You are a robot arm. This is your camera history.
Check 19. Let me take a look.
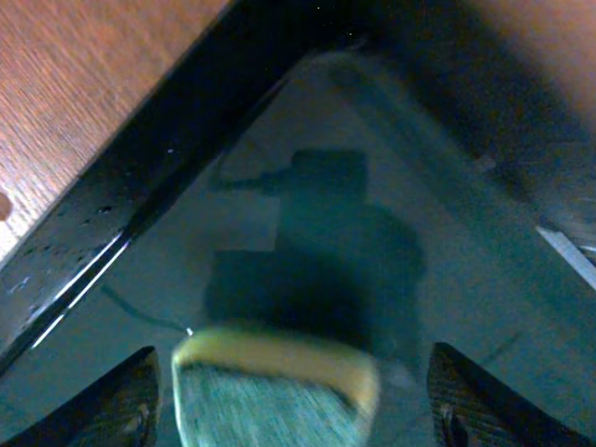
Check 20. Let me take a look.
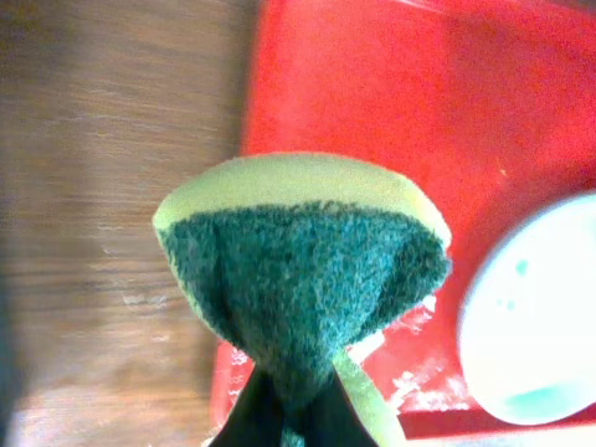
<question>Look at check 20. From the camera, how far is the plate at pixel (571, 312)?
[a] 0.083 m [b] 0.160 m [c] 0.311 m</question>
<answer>c</answer>
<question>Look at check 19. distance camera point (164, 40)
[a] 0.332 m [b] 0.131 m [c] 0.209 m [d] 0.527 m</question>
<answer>b</answer>
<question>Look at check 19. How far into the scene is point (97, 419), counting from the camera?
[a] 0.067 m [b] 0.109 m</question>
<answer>a</answer>
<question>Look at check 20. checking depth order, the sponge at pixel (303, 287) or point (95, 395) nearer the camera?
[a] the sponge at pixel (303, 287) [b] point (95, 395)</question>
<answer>a</answer>
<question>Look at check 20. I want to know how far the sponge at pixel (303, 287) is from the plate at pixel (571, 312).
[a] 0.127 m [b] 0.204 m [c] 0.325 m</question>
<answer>c</answer>
